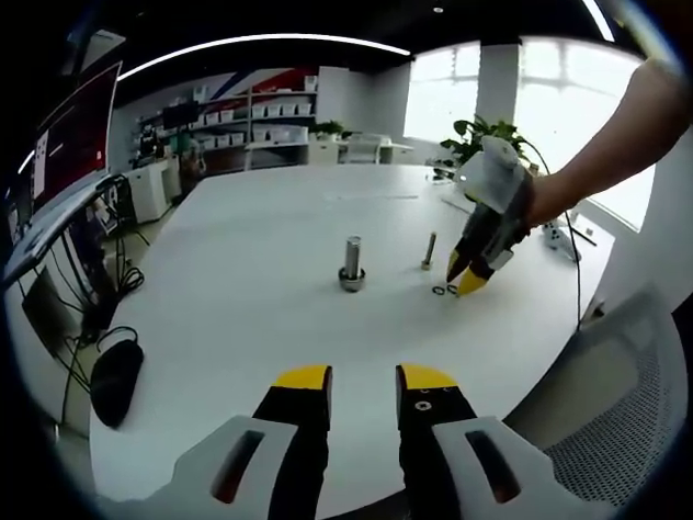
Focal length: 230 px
depth reading for the white table near [237, 293]: 28.3 centimeters
thick threaded stud (x, y): [351, 263]
